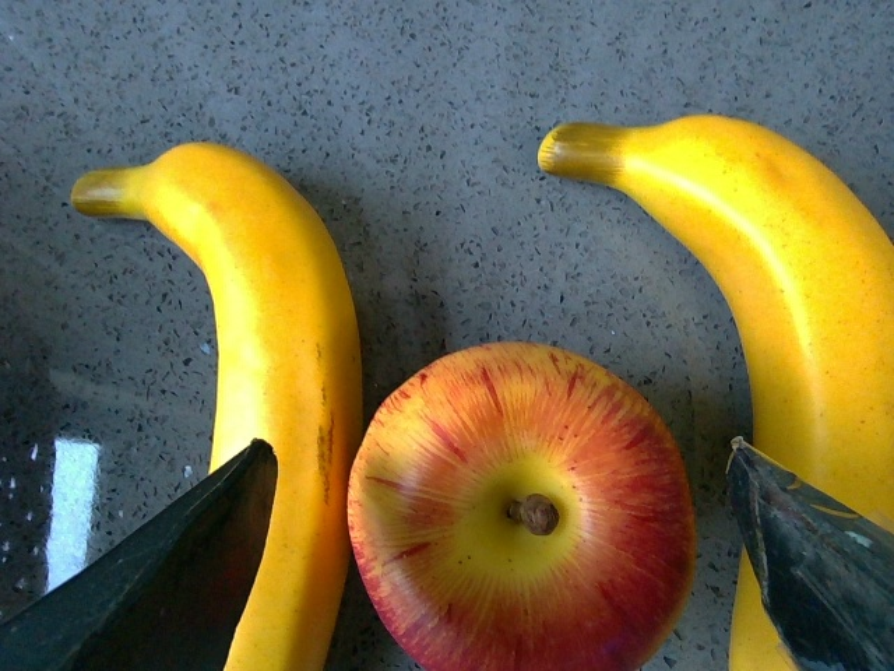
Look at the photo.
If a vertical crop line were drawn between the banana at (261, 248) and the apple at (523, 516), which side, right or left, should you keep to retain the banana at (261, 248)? Left.
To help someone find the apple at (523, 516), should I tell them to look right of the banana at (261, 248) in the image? Yes.
